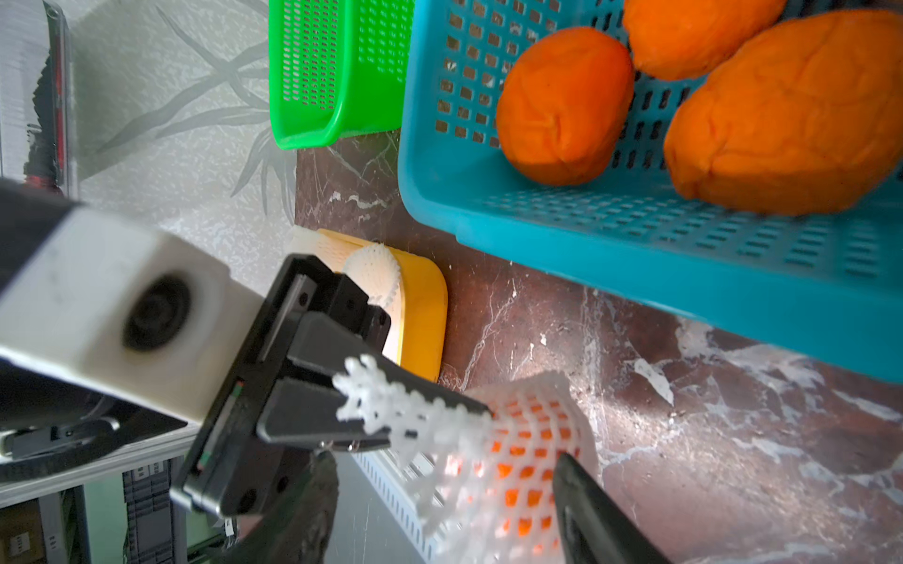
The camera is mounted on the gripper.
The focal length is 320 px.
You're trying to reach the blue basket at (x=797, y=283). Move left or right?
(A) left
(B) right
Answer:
(B) right
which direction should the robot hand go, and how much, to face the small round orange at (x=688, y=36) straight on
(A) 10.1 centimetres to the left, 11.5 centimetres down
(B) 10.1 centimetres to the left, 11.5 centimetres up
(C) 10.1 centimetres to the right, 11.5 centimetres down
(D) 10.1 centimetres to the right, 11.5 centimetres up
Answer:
(D) 10.1 centimetres to the right, 11.5 centimetres up
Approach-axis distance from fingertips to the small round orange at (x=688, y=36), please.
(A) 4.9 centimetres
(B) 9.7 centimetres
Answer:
(B) 9.7 centimetres
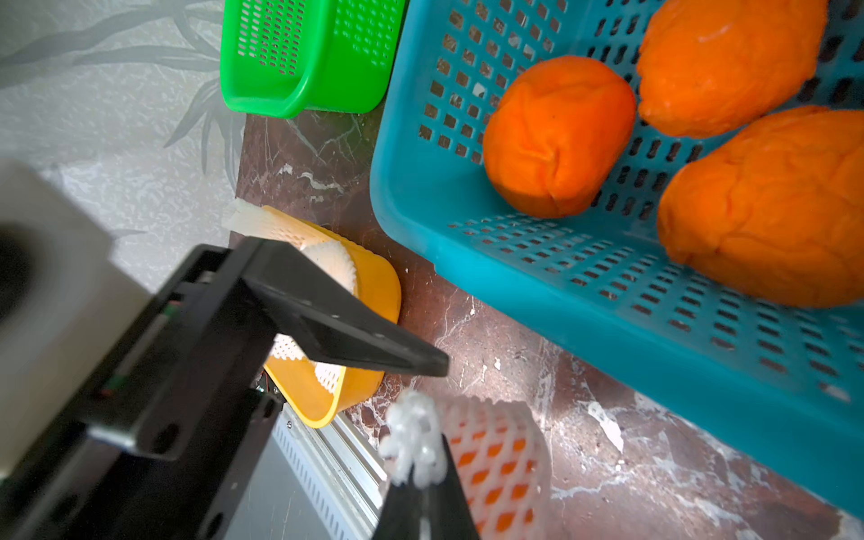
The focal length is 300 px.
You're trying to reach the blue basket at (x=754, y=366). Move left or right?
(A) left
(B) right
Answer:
(B) right
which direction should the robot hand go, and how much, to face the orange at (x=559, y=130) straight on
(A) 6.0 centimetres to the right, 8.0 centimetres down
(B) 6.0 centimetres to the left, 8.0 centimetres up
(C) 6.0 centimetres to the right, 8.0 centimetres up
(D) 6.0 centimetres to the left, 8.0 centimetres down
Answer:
(C) 6.0 centimetres to the right, 8.0 centimetres up
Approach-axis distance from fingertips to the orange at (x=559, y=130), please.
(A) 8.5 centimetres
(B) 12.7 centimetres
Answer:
(A) 8.5 centimetres
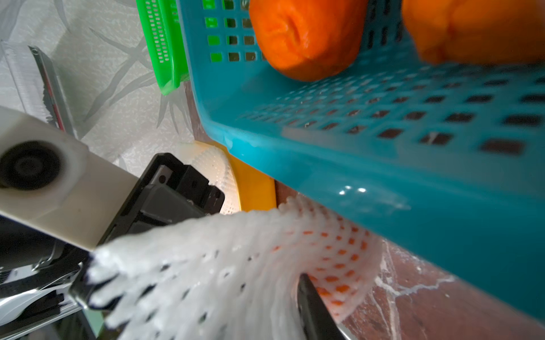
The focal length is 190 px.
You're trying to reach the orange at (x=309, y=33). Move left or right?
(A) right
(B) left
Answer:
(A) right
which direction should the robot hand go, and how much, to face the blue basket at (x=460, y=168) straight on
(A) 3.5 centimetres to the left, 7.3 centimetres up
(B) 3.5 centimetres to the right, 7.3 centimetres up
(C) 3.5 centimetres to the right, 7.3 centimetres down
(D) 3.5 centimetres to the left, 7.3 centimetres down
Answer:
(B) 3.5 centimetres to the right, 7.3 centimetres up
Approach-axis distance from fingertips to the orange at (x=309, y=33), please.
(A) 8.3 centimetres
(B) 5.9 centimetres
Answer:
(B) 5.9 centimetres
